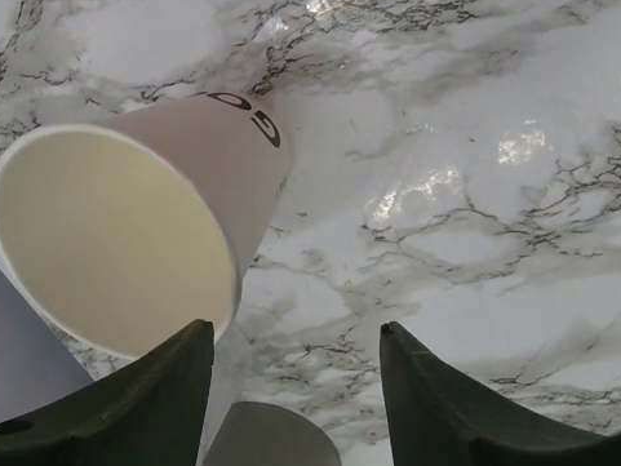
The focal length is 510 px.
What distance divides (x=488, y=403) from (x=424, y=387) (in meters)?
0.012

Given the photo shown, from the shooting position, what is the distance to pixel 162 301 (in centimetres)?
19.7

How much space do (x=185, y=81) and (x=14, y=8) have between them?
0.301 feet

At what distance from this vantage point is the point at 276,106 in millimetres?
243

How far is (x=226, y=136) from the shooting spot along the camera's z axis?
7.22 inches

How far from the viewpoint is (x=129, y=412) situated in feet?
0.256

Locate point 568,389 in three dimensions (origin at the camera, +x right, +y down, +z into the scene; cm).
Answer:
(14.4, 8.7, 27.4)

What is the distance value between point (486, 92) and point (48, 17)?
0.687 ft

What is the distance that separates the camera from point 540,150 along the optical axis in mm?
221

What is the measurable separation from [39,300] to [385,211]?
0.157m

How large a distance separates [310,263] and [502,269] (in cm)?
10.0

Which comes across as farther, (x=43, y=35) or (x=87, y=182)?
(x=43, y=35)

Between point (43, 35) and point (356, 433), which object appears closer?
point (43, 35)

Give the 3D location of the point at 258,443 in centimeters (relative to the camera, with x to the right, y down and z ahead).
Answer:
(-3.3, 13.4, 31.4)

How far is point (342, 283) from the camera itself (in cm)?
28.0

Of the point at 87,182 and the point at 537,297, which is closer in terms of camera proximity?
the point at 87,182

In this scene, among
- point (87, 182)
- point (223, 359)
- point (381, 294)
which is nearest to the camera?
point (87, 182)

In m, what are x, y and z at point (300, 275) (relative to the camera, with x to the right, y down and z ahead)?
(-0.006, 0.024, 0.284)

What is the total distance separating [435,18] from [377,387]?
20.9 centimetres

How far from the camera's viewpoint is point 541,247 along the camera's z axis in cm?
24.1

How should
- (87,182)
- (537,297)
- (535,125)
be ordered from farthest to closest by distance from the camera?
(537,297) > (535,125) > (87,182)

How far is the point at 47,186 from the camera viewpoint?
174 millimetres

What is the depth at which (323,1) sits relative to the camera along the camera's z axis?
0.712 feet
